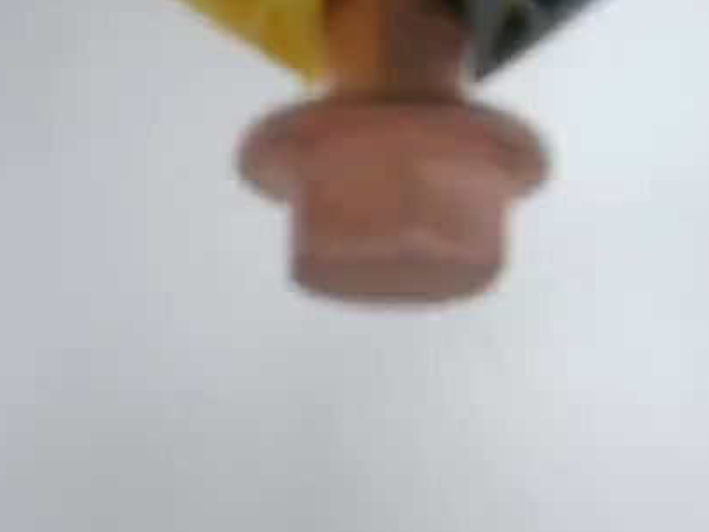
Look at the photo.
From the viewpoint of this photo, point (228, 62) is 226 mm away.
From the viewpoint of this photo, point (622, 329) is 210 mm away.
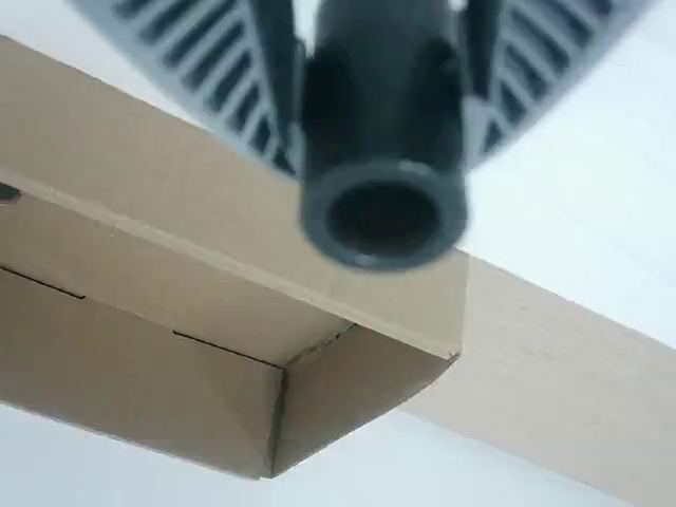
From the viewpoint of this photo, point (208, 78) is 98 mm away.
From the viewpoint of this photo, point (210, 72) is 98 mm away.
